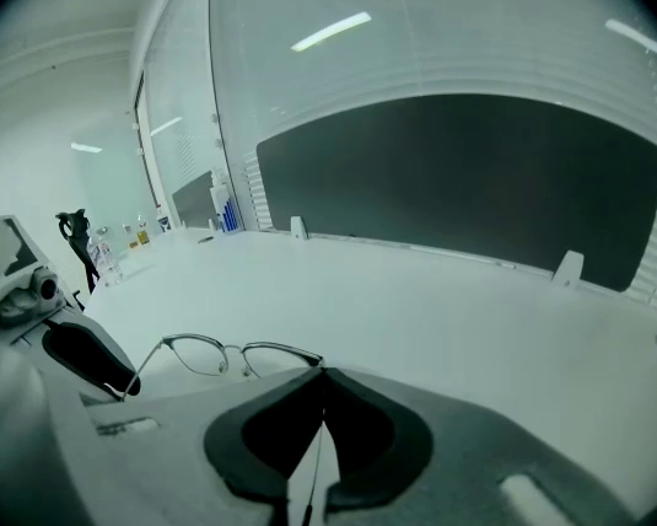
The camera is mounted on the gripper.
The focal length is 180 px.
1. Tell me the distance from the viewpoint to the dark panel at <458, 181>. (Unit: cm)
Seen from the camera, the dark panel at <458, 181> lies at a depth of 22.7 centimetres.
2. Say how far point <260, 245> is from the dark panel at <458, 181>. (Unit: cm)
Straight-line distance, point <260, 245> to the dark panel at <458, 181>: 44.3 centimetres.
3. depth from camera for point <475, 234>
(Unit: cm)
The depth of point <475, 234> is 24.2 centimetres.
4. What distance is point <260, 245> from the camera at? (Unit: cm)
The depth of point <260, 245> is 46.8 centimetres.
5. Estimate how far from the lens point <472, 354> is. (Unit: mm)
Seen from the camera, point <472, 354> lies at a depth of 136 millimetres.
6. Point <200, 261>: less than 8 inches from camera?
No
